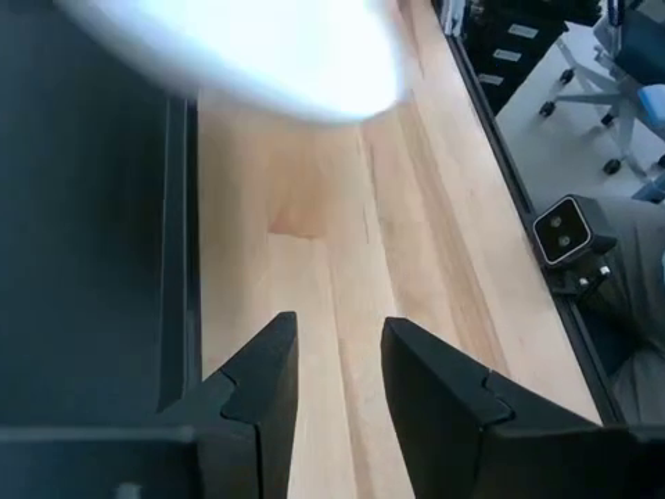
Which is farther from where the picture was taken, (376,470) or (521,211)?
(521,211)

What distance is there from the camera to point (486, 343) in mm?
327

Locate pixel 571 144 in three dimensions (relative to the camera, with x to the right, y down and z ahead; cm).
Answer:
(94.7, -41.7, 185.4)

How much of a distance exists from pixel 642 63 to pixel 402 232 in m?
1.444

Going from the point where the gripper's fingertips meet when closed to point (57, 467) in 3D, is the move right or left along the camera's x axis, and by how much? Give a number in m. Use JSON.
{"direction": "left", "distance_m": 0.024}

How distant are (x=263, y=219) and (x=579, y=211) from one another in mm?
257

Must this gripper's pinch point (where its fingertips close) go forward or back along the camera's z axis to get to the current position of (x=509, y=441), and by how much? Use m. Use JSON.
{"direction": "back", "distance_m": 0.054}

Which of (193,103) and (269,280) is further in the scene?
(193,103)

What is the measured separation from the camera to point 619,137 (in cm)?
197.6

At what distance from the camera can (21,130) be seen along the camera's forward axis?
0.293 metres

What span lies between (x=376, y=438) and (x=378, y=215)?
0.167 m

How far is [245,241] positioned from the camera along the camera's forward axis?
0.308 metres

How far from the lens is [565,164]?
1768 millimetres

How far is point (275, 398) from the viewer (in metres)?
0.067

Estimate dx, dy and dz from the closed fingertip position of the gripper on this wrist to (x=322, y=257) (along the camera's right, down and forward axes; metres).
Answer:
(-0.010, -0.014, 0.211)

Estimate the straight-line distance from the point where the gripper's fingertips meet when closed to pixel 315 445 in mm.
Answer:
169

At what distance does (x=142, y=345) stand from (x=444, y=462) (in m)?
0.218

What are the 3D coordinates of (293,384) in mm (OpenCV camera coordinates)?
(-8, 26, 87)

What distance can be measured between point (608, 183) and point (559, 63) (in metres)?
0.733

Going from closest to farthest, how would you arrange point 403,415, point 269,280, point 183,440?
point 183,440 < point 403,415 < point 269,280

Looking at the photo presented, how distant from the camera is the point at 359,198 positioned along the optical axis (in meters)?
0.362

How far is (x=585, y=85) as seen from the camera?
2070 millimetres

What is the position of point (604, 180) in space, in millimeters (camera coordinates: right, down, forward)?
(1035, -262, 1785)

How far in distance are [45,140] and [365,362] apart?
26.5cm

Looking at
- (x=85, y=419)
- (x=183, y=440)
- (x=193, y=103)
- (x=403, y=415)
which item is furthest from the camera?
(x=193, y=103)

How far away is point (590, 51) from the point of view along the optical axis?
2.076 metres

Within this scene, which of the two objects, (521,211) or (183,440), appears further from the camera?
(521,211)
